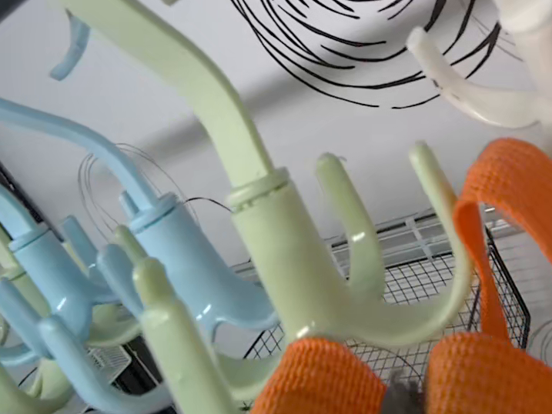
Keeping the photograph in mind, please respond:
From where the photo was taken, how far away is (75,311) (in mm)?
211

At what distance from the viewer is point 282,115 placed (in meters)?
0.554

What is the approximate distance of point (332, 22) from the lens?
1.515 feet

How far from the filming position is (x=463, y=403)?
0.277 feet

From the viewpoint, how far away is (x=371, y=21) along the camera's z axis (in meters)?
0.440

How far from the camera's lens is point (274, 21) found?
49.6 centimetres
